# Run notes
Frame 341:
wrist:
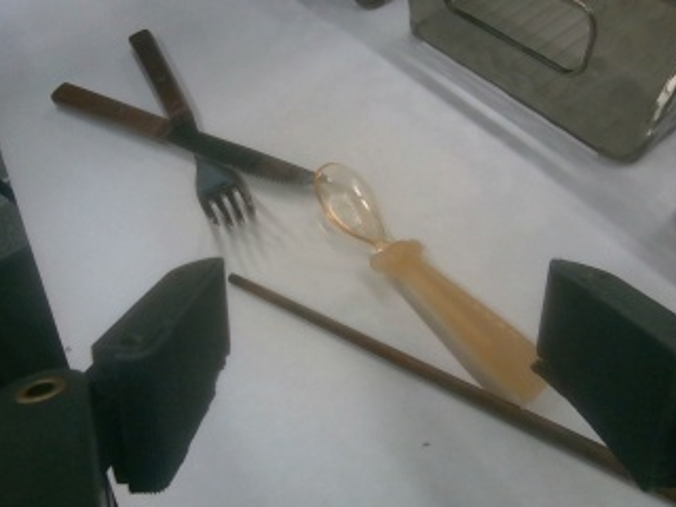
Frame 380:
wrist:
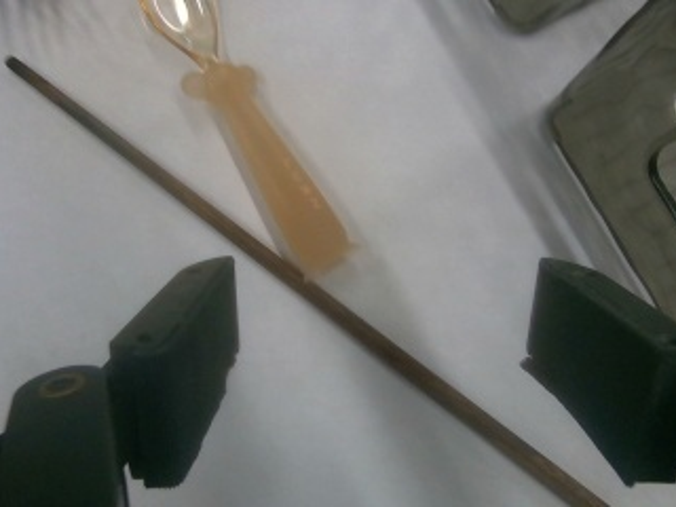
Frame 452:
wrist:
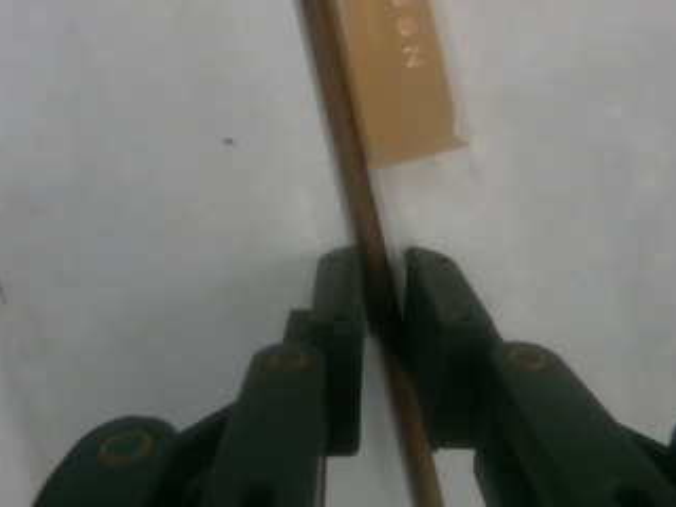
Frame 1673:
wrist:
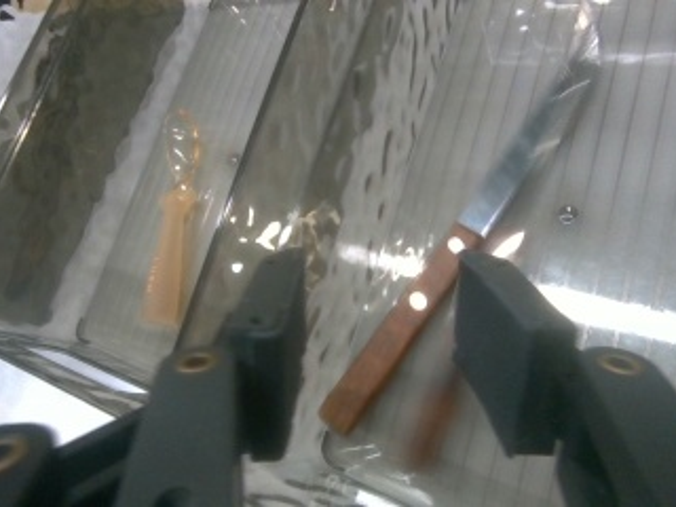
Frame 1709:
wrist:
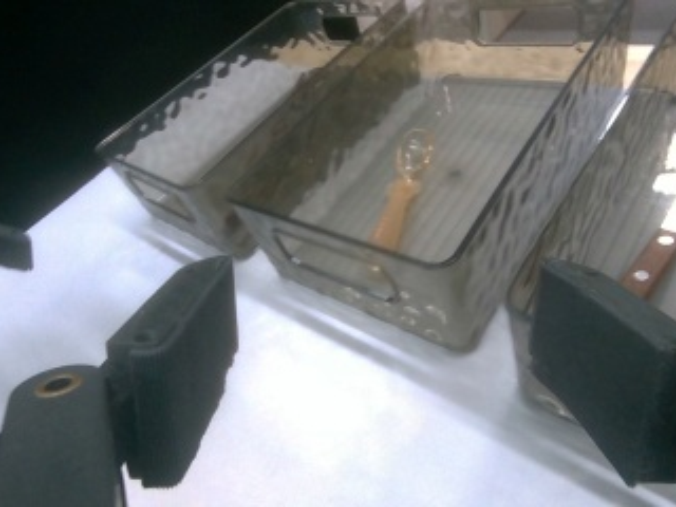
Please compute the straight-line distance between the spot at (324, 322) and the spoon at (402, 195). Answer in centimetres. 10.7 cm
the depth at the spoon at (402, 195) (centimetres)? 32.5 cm
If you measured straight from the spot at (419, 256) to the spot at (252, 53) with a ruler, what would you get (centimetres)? 30.9 cm
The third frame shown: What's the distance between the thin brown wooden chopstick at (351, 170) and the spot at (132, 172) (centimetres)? 4.8 cm
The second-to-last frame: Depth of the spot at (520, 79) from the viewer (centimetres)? 21.7 cm
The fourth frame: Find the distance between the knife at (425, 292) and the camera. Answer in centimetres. 19.1 cm
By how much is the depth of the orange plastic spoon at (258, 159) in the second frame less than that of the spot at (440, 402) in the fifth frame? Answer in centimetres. 7.2 cm
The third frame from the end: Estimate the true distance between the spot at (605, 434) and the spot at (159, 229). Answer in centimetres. 9.2 cm
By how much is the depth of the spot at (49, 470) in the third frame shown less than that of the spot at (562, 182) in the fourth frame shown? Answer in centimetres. 8.0 cm
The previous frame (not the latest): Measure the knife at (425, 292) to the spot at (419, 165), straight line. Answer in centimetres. 6.7 cm
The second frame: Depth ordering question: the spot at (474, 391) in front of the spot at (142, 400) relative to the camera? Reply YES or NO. NO
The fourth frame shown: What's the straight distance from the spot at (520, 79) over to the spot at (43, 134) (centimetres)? 24.8 cm
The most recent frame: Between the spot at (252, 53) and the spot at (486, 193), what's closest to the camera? The spot at (486, 193)
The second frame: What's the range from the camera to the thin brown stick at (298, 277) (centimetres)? 15.4 cm
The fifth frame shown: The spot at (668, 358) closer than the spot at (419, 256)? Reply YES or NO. YES
